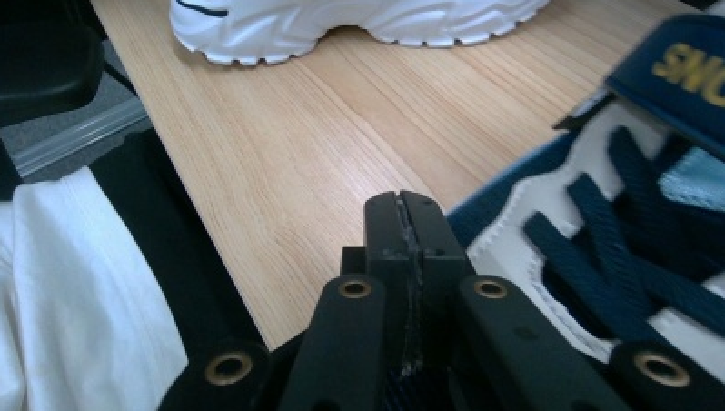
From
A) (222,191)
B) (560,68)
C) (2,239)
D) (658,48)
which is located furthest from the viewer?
(2,239)

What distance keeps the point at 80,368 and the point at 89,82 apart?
0.638 feet

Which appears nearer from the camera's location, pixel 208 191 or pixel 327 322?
pixel 327 322

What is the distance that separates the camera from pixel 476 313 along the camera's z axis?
6.3 centimetres

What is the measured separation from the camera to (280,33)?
8.31 inches

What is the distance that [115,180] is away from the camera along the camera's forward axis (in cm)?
26.8

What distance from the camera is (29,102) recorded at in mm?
267

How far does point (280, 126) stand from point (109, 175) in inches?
6.03

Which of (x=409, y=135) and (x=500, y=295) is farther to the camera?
(x=409, y=135)

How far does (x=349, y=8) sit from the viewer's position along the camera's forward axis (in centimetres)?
20.9

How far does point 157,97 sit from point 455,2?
169 millimetres

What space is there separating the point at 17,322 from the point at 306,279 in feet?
0.518

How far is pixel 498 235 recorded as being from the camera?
10.3 centimetres

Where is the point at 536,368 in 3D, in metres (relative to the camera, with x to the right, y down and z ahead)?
(0.023, 0.021, 0.052)

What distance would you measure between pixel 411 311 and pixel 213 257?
187mm

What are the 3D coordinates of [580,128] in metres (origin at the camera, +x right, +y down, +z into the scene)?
(0.057, -0.020, 0.103)

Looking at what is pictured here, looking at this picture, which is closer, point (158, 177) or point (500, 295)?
point (500, 295)

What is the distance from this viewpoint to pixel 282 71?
220 mm

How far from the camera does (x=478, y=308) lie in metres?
0.065

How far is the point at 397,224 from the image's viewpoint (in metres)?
0.089

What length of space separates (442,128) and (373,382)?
155 millimetres

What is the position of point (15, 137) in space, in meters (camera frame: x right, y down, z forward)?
(-0.957, -0.188, 1.083)

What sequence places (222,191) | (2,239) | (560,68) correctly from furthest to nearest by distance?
(2,239) > (560,68) > (222,191)
